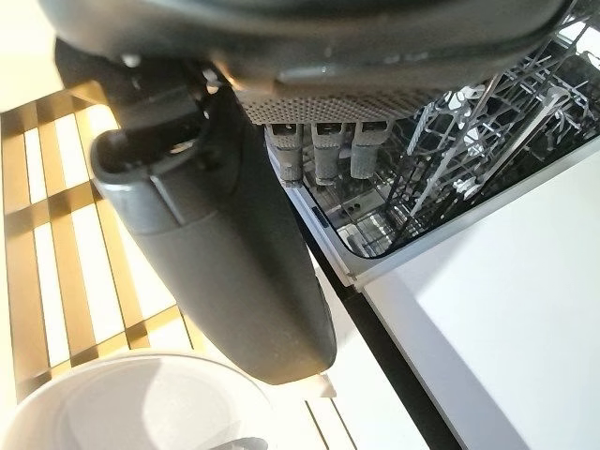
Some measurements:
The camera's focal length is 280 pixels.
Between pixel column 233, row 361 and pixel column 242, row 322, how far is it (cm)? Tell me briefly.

Around 2.3 centimeters, point to point.

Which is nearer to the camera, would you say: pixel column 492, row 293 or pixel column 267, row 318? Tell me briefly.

Pixel column 267, row 318, by the look of it.

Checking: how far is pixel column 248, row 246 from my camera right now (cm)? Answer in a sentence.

I'd estimate 6.3 centimeters.

